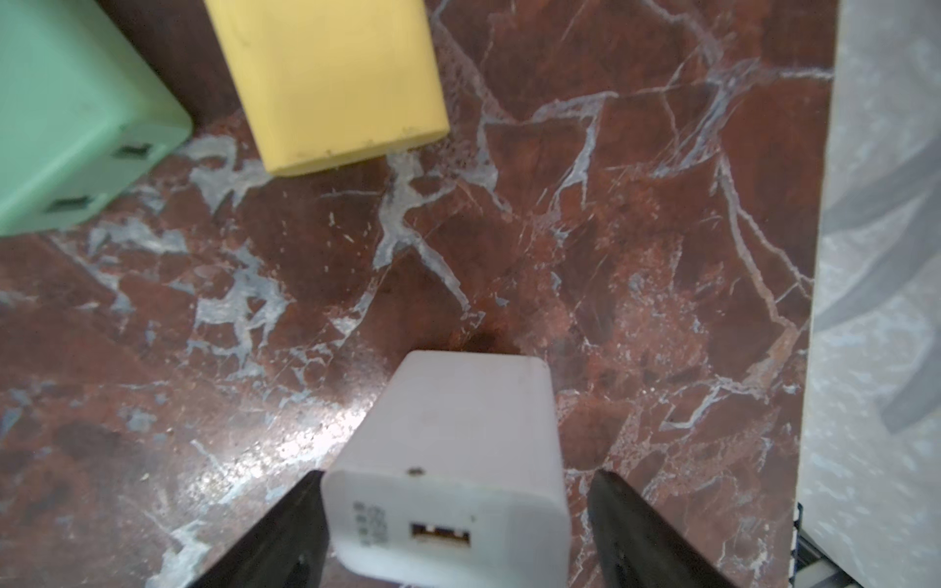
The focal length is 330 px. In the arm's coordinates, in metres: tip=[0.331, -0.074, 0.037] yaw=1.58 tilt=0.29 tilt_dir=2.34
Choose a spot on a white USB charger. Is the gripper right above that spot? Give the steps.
White USB charger: pixel (447, 458)
Going straight down, the gripper lands at: (444, 415)
Error right in the image ≈ -0.008 m
Error up in the image ≈ 0.026 m (measured parallel to the ground, though from here the point appears below the landing spot)
Image right, in the arm's axes = (cos(yaw), sin(yaw)) = (cos(1.58), sin(1.58)) = (-0.009, 1.000)
Image up, in the arm's axes = (-sin(yaw), cos(yaw)) = (-1.000, -0.009)
Move = error right × image right + error up × image up = -0.008 × (-0.009, 1.000) + 0.026 × (-1.000, -0.009) = (-0.026, -0.008) m
Target = tip + move = (0.331, -0.074) + (-0.026, -0.008) = (0.305, -0.082) m
Length of the move = √((-0.026)² + (-0.008)²) = 0.027 m
Lined up (within 0.02 m)? 0.027 ≥ 0.02, so no
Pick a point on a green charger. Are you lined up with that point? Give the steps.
Green charger: pixel (66, 128)
Going straight down, the gripper lands at: (444, 415)
Error right in the image ≈ -0.074 m
Error up in the image ≈ 0.086 m
Image right, in the arm's axes = (cos(yaw), sin(yaw)) = (cos(1.58), sin(1.58)) = (-0.009, 1.000)
Image up, in the arm's axes = (-sin(yaw), cos(yaw)) = (-1.000, -0.009)
Move = error right × image right + error up × image up = -0.074 × (-0.009, 1.000) + 0.086 × (-1.000, -0.009) = (-0.085, -0.075) m
Target = tip + move = (0.331, -0.074) + (-0.085, -0.075) = (0.246, -0.149) m
Length of the move = √((-0.085)² + (-0.075)²) = 0.113 m
Lined up (within 0.02 m)? 0.113 ≥ 0.02, so no
